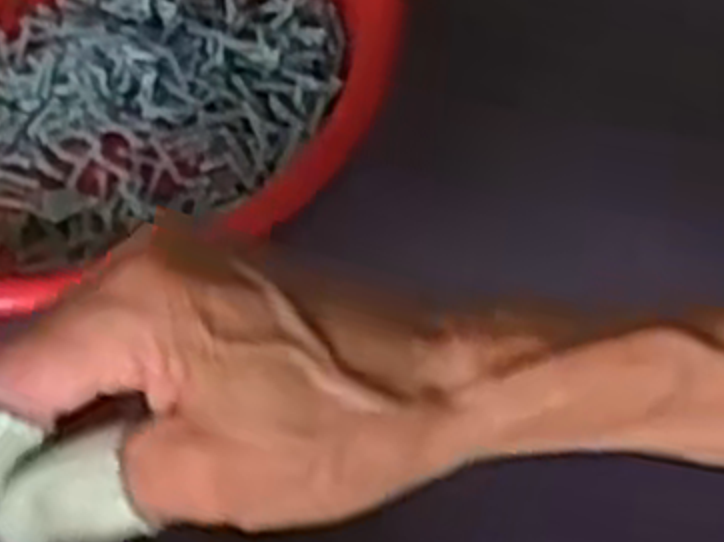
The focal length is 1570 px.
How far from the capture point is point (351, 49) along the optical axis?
1.653 ft

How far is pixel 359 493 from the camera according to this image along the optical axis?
332mm

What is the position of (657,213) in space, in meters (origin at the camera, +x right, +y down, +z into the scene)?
(0.115, -0.023, 0.620)

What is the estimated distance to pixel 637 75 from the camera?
59.4cm

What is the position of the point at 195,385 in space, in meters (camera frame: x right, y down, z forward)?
(-0.034, 0.023, 0.322)

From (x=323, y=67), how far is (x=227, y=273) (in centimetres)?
18.8

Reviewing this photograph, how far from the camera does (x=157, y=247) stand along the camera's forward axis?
0.323 m

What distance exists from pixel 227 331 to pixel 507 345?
6.0 centimetres

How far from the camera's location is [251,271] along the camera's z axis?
32.9 centimetres

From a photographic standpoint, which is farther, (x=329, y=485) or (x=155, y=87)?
(x=155, y=87)

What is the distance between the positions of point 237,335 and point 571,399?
0.074m

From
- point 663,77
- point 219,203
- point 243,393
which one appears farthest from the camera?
point 663,77

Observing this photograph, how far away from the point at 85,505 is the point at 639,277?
13.51 inches

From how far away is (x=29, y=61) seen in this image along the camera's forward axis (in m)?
0.502

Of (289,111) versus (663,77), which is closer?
(289,111)

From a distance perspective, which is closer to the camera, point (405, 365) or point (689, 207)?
point (405, 365)

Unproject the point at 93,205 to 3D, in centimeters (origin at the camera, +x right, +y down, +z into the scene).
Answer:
(-8.2, -2.0, 47.5)

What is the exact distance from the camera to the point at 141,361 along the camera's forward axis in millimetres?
322

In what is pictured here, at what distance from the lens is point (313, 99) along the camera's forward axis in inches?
19.57

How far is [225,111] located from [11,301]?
103 millimetres

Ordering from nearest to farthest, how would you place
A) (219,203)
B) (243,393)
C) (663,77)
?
1. (243,393)
2. (219,203)
3. (663,77)

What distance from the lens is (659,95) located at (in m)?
0.595

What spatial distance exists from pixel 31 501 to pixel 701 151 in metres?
0.345
